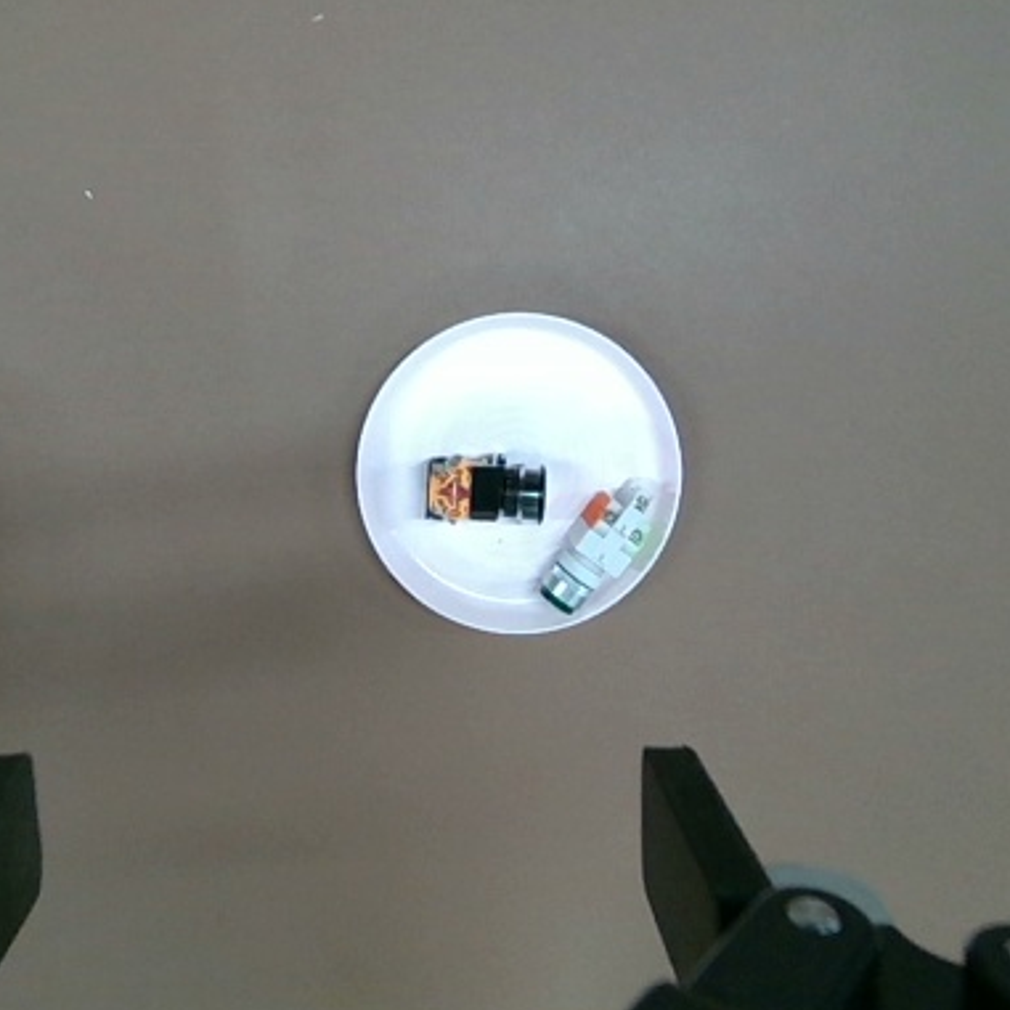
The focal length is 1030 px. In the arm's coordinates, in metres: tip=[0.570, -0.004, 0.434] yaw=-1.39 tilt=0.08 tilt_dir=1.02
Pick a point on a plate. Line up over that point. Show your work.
Plate: pixel (539, 391)
Spot straight below the gripper: (426, 451)
Offset right in the image ≈ 0.066 m
Offset up in the image ≈ 0.034 m
Image right, in the arm's axes = (cos(yaw), sin(yaw)) = (cos(-1.39), sin(-1.39)) = (0.180, -0.984)
Image up, in the arm's axes = (-sin(yaw), cos(yaw)) = (0.984, 0.180)
Move = offset right × image right + offset up × image up = 0.066 × (0.180, -0.984) + 0.034 × (0.984, 0.180) = (0.045, -0.059) m
Goal = tip + move = (0.570, -0.004) + (0.045, -0.059) = (0.615, -0.063) m
Distance to move = √(0.045² + (-0.059)²) = 0.074 m
Lined up to begin with (within 0.02 m)? 0.074 ≥ 0.02, so no
